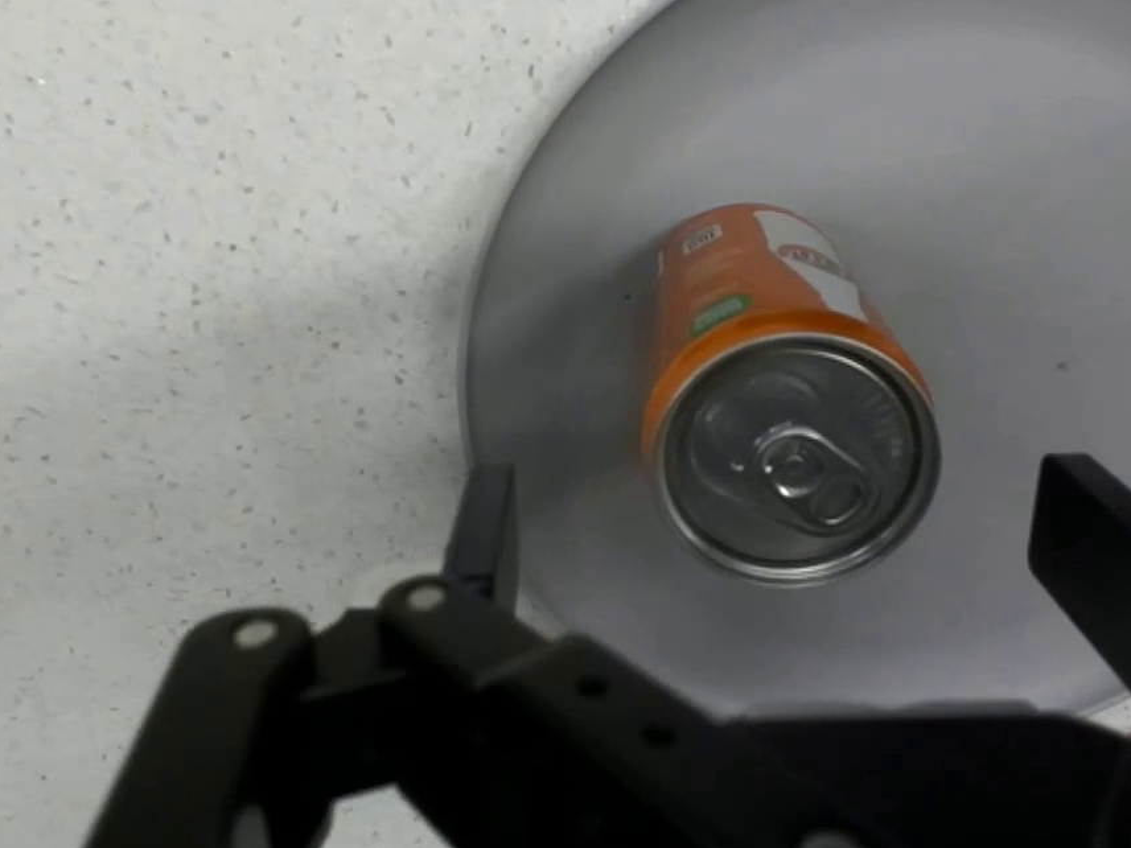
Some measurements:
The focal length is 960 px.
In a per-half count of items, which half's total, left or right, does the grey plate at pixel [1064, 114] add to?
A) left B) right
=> B
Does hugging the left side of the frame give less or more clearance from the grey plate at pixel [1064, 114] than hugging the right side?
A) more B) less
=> A
